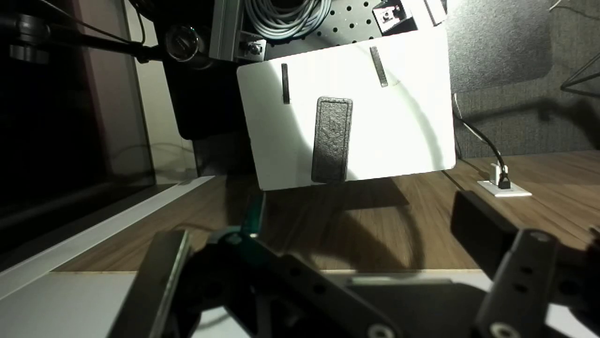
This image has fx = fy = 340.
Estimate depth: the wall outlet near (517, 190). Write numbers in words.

ninety-two centimetres

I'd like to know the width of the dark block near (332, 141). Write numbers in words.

five centimetres

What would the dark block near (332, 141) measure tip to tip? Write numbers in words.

thirteen centimetres

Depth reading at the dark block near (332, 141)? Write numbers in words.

fifty-one centimetres

